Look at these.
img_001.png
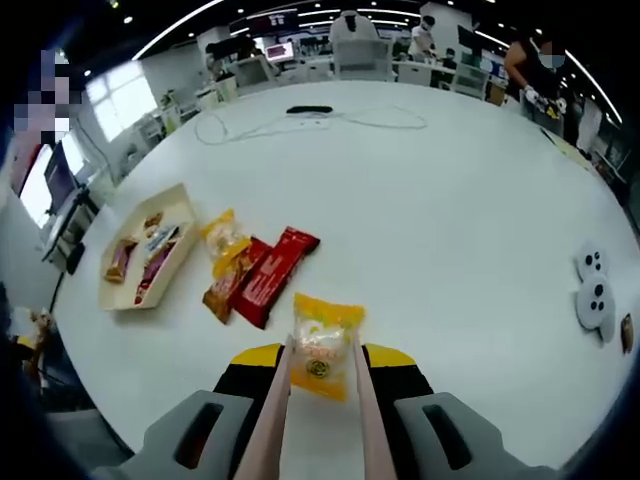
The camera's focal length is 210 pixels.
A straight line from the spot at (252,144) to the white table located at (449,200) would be 35.2 cm long.
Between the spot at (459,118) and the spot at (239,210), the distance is 55.8 cm.
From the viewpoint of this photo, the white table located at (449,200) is 21.6 cm away.
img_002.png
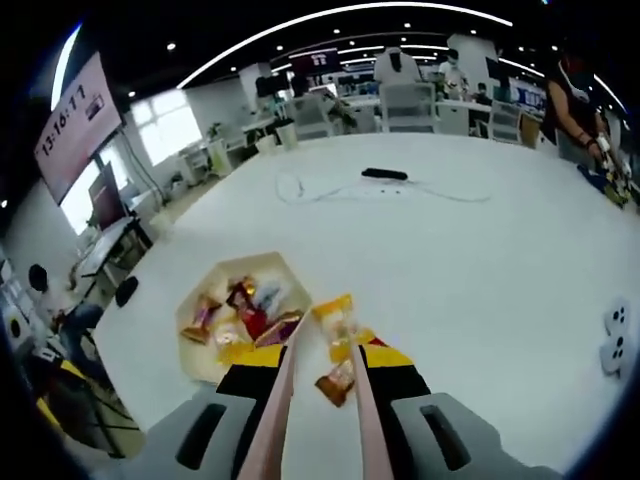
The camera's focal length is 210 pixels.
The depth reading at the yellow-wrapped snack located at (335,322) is 22.3 cm.
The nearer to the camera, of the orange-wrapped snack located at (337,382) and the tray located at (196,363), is the orange-wrapped snack.
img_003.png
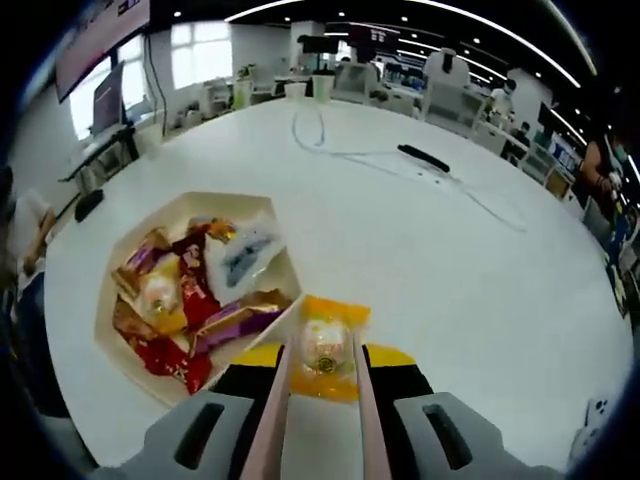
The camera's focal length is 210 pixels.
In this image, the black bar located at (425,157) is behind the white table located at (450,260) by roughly 15.2 cm.
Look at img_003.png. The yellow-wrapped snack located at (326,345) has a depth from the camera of 11.8 cm.
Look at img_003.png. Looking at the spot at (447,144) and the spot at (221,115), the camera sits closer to the spot at (447,144).
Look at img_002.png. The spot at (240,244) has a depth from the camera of 40.8 cm.
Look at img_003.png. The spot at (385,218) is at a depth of 24.1 cm.
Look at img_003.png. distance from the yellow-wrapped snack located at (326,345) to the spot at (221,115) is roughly 477.7 cm
